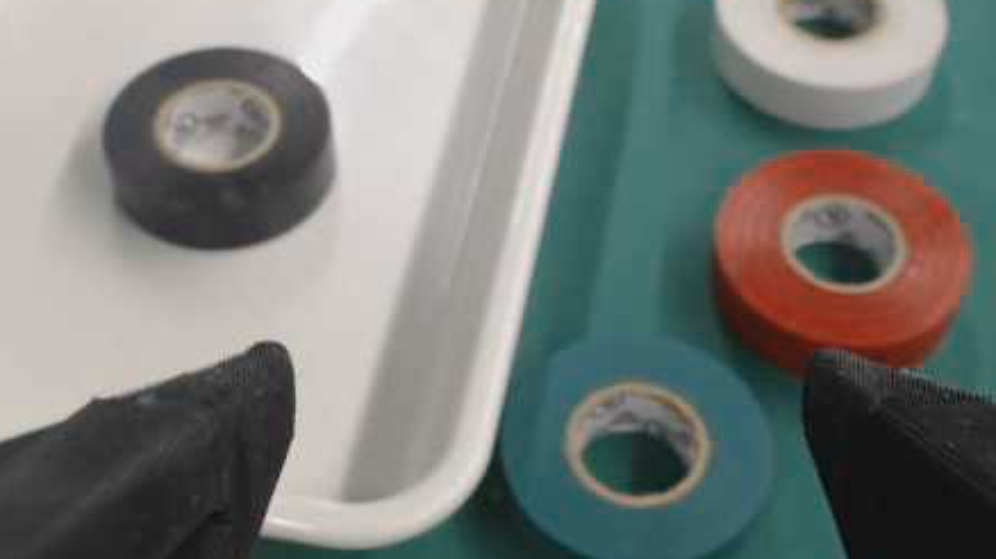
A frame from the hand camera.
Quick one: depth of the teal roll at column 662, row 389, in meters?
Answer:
Estimated at 0.379 m.
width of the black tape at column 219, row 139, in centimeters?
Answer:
It's about 6.4 cm across.
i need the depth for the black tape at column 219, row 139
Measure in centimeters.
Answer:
44.0 cm, roughly.
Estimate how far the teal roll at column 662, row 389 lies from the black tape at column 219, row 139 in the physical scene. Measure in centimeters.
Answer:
Around 16.1 cm.
